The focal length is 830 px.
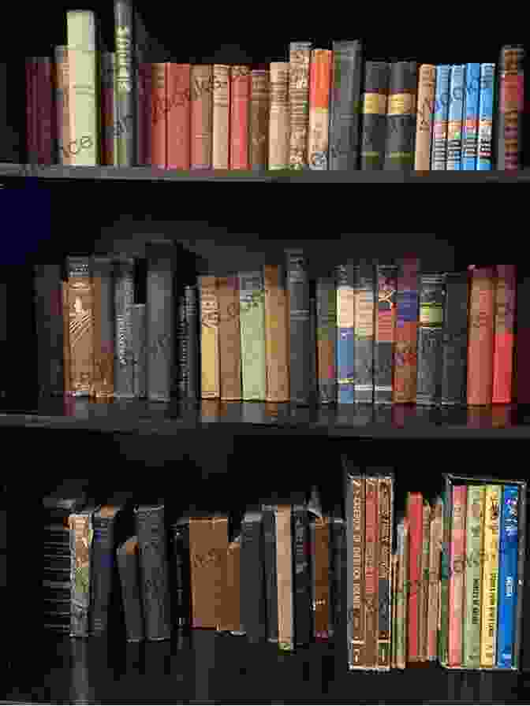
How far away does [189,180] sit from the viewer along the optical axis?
4.06 feet

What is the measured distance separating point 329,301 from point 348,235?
23 cm

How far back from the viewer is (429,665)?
139cm

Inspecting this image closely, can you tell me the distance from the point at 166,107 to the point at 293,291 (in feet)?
1.19

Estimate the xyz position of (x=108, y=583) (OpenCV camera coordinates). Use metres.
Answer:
(-0.27, 0.40, 1.44)

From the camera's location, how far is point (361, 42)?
4.64 ft

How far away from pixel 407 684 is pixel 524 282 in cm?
69

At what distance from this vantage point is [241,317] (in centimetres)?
141

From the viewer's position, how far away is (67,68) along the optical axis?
1.33 m

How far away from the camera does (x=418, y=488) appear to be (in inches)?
63.8

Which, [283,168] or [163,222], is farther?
[163,222]

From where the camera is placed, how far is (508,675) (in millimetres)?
1363

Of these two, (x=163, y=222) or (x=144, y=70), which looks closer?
(x=144, y=70)

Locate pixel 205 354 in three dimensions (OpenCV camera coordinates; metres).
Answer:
(-0.10, 0.00, 1.43)

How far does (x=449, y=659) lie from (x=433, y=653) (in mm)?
31

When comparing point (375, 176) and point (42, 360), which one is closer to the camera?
point (375, 176)

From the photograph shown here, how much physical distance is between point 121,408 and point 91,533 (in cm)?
24

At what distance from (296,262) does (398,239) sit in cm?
29

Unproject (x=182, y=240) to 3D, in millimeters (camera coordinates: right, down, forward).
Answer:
(-158, -215, 1581)

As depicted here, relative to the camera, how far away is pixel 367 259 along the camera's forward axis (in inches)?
61.8

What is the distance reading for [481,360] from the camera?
138 centimetres
